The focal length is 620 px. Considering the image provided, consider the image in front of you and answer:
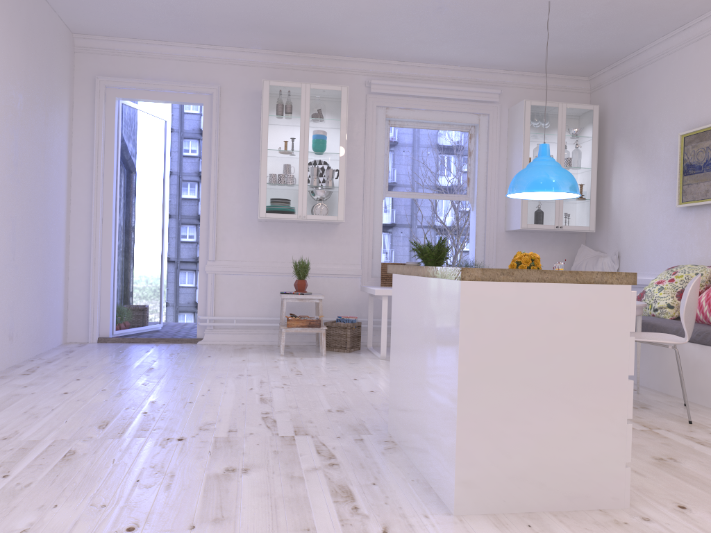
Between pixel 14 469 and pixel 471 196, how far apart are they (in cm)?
524

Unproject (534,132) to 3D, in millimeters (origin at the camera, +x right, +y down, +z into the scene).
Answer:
(1811, -1354, 6236)

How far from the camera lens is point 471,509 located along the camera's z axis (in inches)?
82.6

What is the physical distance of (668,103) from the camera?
17.9ft

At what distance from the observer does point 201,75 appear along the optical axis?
19.9ft

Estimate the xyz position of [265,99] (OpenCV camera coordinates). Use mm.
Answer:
(-846, -1570, 5791)

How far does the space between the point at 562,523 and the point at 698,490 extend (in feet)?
2.42

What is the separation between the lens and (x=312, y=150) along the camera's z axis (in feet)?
19.2

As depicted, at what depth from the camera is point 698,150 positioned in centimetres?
500

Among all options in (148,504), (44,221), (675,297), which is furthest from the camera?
(44,221)

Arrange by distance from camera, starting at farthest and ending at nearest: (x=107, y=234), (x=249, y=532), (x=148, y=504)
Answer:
(x=107, y=234) → (x=148, y=504) → (x=249, y=532)

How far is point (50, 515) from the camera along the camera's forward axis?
1.99 metres

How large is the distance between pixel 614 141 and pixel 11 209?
5.52 meters

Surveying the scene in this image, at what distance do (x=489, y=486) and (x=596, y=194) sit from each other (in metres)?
5.18

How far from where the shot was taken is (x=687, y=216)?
5198 millimetres

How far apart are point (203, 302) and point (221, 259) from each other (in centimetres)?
47

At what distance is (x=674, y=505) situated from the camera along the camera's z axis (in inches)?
88.0

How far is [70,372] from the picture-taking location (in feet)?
14.5

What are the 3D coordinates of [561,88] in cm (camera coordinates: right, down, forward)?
(224, -194, 669)

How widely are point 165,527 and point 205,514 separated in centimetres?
15

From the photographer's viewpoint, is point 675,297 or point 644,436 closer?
point 644,436

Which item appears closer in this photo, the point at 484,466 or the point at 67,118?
the point at 484,466

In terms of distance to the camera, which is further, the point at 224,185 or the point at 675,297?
the point at 224,185
